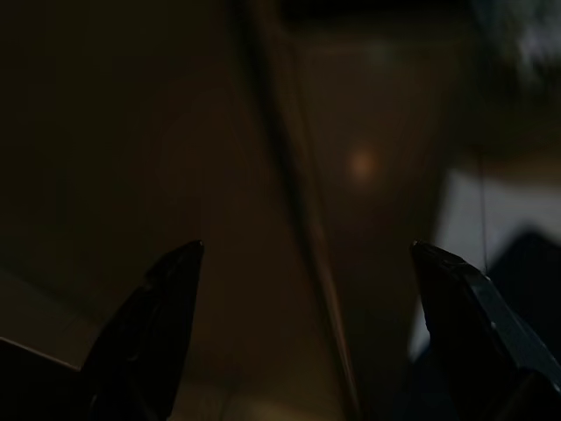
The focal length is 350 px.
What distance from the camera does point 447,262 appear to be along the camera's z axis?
0.093 metres

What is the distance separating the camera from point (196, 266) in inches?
4.27

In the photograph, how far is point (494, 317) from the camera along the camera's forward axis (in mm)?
73

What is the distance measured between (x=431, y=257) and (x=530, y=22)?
3.350 feet

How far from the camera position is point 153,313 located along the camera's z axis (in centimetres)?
7.7

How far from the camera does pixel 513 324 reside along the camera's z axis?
0.238ft

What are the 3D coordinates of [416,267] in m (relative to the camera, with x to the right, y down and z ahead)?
(0.041, 0.016, 0.108)

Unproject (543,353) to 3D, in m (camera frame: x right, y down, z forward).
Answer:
(0.049, 0.026, 0.067)

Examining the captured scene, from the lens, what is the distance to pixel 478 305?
76mm

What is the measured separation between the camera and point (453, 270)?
0.088 meters

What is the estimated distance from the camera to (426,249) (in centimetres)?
10.6

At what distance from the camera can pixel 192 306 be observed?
109 millimetres

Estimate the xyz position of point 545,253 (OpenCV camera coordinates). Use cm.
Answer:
(63.1, 9.3, 84.9)
